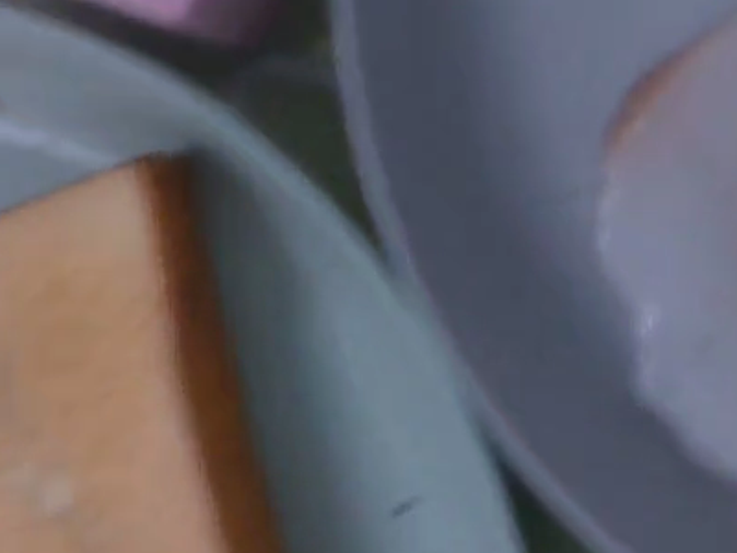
> Range to the spot at <187, 135>? Give it in centimetres.
~20.8 cm
> Range to the spot at <559, 419>? Give it in centimetres.
~20.3 cm
> Range to the spot at <347, 480>? Give it in centimetres.
~21.5 cm
